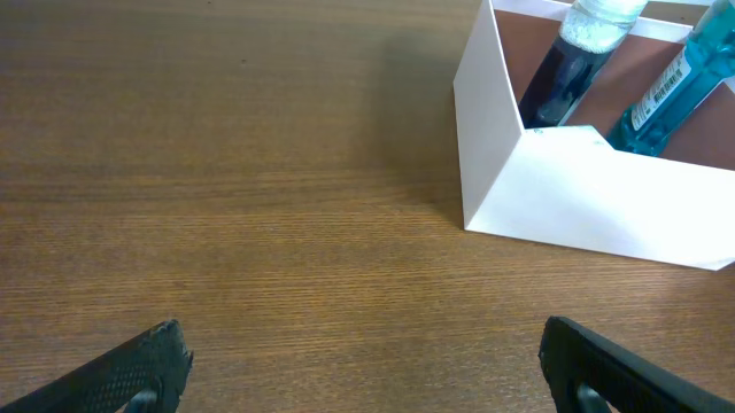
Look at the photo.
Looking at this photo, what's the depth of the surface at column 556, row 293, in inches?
approximately 9.8 inches

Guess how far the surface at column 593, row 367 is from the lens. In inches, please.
approximately 3.0 inches

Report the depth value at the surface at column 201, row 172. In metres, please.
approximately 0.273 metres

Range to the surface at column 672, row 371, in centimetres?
approximately 22.5 centimetres

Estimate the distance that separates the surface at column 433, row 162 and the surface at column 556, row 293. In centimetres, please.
approximately 13.5 centimetres

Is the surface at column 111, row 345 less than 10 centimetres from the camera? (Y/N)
N

